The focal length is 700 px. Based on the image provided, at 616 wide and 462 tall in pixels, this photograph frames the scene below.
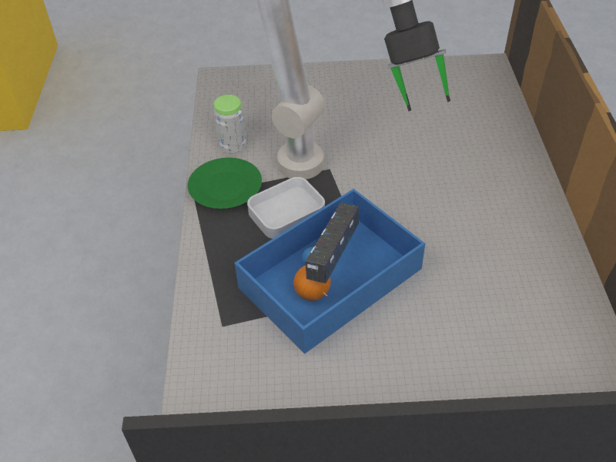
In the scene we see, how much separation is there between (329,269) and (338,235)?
74 mm

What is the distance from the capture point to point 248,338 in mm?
1284

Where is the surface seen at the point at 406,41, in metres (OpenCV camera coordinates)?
(0.171, -0.331, 1.231)

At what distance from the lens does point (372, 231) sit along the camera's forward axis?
145.2 cm

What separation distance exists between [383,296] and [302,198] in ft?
1.019

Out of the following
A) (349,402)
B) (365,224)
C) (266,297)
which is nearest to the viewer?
(349,402)

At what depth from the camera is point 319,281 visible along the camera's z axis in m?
1.266

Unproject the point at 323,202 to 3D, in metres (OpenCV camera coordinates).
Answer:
(0.031, -0.059, 1.475)

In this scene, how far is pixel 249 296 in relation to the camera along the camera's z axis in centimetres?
134.1

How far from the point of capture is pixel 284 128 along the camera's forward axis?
148.2 centimetres

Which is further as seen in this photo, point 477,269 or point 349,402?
point 477,269

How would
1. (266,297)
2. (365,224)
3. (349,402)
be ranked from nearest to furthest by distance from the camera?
1. (349,402)
2. (266,297)
3. (365,224)

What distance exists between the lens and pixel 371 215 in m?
1.423

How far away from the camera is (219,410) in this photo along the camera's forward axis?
3.896 feet

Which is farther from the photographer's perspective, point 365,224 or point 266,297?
point 365,224

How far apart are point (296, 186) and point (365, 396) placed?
1.739ft

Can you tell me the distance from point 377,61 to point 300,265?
28.83 inches

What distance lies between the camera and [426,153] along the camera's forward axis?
1.618 m

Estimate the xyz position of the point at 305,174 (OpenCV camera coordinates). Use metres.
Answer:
(-0.006, -0.125, 1.552)

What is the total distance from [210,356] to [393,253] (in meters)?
0.417

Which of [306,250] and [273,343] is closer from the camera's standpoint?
[273,343]

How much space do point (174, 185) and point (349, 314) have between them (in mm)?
1409

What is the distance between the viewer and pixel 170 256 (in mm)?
2313
